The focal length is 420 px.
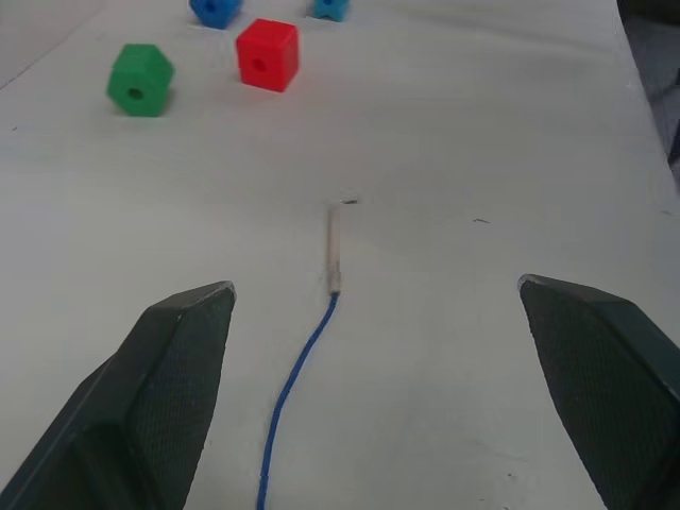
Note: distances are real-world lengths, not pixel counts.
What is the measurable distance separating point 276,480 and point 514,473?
76 mm

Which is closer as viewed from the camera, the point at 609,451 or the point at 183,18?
the point at 609,451

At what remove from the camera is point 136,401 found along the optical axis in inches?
2.27

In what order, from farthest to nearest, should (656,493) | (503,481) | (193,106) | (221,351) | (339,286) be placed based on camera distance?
(193,106) > (339,286) > (503,481) > (221,351) > (656,493)

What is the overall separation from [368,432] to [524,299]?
0.250ft

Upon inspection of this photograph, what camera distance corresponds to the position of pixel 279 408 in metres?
0.150

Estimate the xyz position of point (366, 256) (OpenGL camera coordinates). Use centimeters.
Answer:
(1.2, -0.2, -19.1)

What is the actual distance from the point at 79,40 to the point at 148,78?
0.133 metres

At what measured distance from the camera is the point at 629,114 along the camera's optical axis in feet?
0.857

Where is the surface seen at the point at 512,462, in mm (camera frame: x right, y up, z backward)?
(55, -67, -132)

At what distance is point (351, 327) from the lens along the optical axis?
0.556ft

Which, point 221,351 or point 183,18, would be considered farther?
point 183,18

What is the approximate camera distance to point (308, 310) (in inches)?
6.85

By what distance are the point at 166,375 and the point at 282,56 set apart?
223mm

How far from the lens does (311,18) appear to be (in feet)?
1.039

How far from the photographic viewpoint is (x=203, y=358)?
81mm

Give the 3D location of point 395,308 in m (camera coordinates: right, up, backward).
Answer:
(0.023, -0.023, -0.174)

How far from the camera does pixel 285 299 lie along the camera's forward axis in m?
0.177

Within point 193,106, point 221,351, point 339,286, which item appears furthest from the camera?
point 193,106

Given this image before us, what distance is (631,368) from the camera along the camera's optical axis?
0.210ft

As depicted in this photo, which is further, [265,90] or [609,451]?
[265,90]

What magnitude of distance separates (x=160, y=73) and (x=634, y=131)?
0.283m

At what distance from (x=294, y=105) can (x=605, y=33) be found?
25.4 cm
